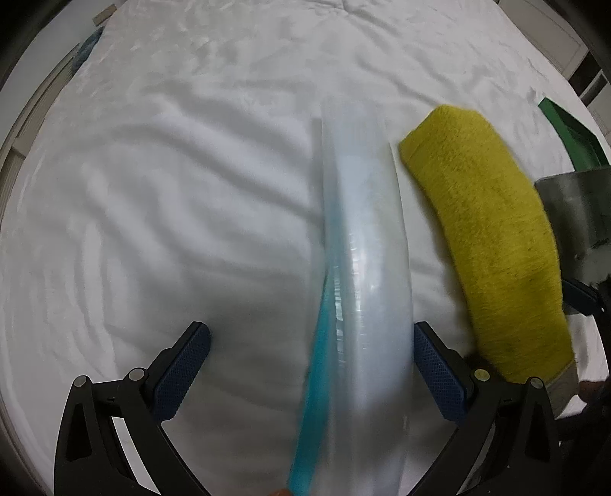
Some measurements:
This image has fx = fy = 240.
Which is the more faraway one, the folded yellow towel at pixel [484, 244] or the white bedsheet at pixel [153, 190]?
The white bedsheet.
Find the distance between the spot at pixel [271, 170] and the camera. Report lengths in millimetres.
120 millimetres.
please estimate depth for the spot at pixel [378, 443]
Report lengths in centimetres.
8.4 centimetres.
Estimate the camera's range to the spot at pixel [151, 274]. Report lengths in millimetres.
110 millimetres.
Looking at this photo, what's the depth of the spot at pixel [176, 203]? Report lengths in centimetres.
11.8 centimetres.
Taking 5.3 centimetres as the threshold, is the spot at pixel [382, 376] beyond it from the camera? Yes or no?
Yes.
